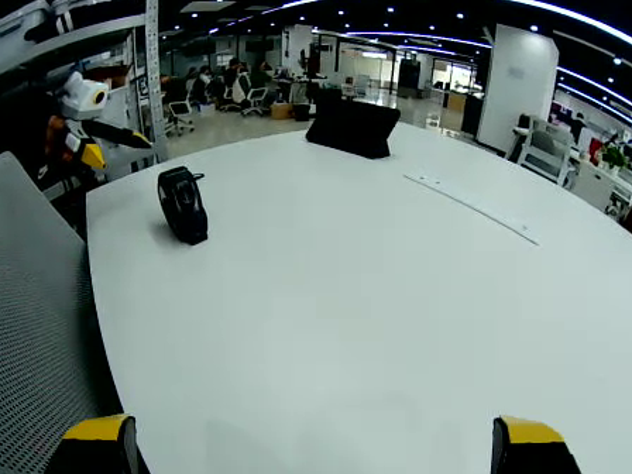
Give me the depth of the spot at pixel (241, 415). No need to be exact. Reply in plain English.
In this image, the depth of the spot at pixel (241, 415) is roughly 18 cm.
Next, the distance between the spot at pixel (498, 229) and the spot at pixel (449, 418). No need to be exact. Reply in plain English.
The direct distance between the spot at pixel (498, 229) and the spot at pixel (449, 418) works out to 38 cm.
depth of the spot at pixel (265, 127)
No need to be exact. Reply in plain English.
The spot at pixel (265, 127) sits 408 cm from the camera.
Distance of the spot at pixel (268, 215) from camera < 20 cm? (Y/N)
N
How far off is the spot at pixel (498, 229) from whoever took this picture? No need to be exact. Reply in plain English.
Seen from the camera, the spot at pixel (498, 229) lies at a depth of 46 cm.
Who's closer to the camera, the spot at pixel (311, 79) or the spot at pixel (449, 418)? Reply in plain English.
Of the spot at pixel (311, 79) and the spot at pixel (449, 418), nearest the camera position is the spot at pixel (449, 418).
Depth to the spot at pixel (483, 140), please. No need to be exact. Reply in plain English.
The distance from the camera to the spot at pixel (483, 140) comes out to 443 cm.
